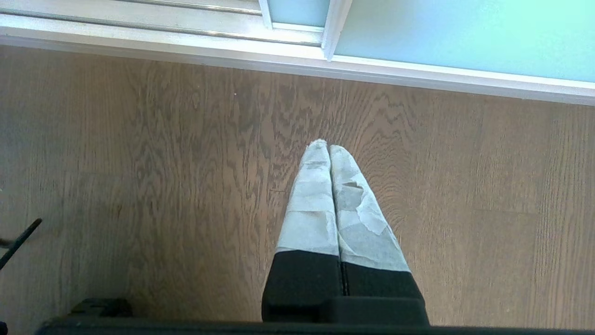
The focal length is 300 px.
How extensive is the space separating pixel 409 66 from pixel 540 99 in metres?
0.289

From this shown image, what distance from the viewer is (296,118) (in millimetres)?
557

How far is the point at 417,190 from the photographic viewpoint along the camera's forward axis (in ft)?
1.861

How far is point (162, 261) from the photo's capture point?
0.568 metres

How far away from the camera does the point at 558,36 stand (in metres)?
0.344

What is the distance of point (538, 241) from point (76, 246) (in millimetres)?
891

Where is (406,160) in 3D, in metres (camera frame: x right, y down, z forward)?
(0.200, -0.015, 0.564)

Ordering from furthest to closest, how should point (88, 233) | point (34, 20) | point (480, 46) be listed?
1. point (88, 233)
2. point (34, 20)
3. point (480, 46)

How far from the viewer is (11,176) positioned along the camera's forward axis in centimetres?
55.3

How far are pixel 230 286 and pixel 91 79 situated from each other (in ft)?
1.527

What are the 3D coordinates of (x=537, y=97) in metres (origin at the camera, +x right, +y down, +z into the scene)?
(0.440, -0.131, 0.549)

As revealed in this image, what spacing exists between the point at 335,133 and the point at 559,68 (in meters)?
0.346

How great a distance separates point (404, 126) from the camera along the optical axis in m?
0.560

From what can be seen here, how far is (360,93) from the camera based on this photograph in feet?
1.822

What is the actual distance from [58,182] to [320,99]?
1.685 feet

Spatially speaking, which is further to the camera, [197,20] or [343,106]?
[343,106]

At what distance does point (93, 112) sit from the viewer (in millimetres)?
551

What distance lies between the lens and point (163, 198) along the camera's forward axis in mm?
561

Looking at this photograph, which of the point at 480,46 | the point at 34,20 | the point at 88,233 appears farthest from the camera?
the point at 88,233

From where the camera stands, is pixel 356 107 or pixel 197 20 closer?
pixel 197 20

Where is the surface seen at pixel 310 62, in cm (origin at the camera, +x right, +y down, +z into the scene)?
(1.8, -17.8, 50.0)

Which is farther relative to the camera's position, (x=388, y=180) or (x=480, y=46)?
(x=388, y=180)

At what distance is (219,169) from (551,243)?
0.658 m
